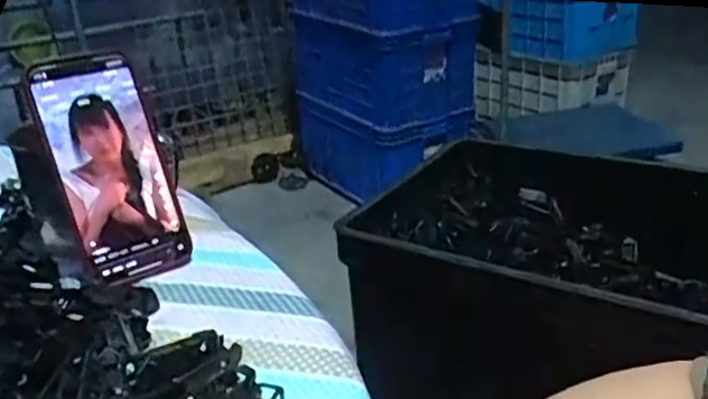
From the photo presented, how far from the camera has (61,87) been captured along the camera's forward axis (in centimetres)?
46.8

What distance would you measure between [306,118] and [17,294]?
2248 millimetres

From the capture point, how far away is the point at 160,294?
45.9cm

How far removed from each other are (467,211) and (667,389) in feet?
2.412

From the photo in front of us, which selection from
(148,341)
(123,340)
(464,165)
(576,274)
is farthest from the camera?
(464,165)

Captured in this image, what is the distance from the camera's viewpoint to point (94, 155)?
47.4 cm

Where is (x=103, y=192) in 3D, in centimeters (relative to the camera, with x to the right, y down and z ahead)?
(-17.6, -0.5, 47.3)

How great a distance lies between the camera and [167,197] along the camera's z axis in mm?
498

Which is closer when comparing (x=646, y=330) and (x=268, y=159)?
(x=646, y=330)

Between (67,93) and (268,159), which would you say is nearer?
(67,93)

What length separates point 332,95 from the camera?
239.4 centimetres

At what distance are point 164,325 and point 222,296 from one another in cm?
4.8

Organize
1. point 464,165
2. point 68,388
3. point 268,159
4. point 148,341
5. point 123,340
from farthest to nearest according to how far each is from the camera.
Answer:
1. point 268,159
2. point 464,165
3. point 148,341
4. point 123,340
5. point 68,388

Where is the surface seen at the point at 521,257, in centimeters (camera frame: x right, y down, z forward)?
(25.0, 8.6, 100.8)

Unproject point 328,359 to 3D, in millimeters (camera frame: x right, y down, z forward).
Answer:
(-15, 92, 389)

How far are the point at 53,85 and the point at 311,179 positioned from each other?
2.292 metres

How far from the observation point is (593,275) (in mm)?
1023

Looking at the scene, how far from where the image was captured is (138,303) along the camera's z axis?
0.428 m

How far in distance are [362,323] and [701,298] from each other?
21.61 inches

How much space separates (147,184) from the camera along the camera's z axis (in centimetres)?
49.3

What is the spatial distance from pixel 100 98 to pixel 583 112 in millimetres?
2292

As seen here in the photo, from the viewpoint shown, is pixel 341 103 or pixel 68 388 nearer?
pixel 68 388

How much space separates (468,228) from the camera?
1.009m
